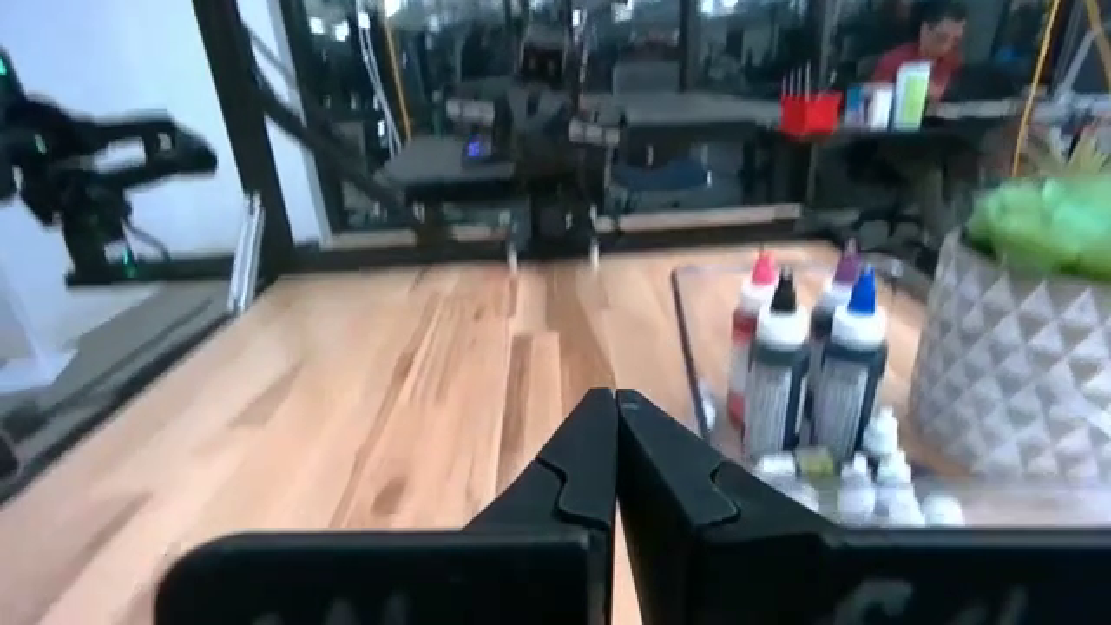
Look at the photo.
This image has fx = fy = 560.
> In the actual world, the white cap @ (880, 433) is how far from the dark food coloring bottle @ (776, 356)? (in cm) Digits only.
7.2
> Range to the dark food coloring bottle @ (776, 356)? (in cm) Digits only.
33.5
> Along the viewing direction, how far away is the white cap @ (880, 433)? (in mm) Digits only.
324
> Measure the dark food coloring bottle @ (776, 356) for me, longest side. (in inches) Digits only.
4.4
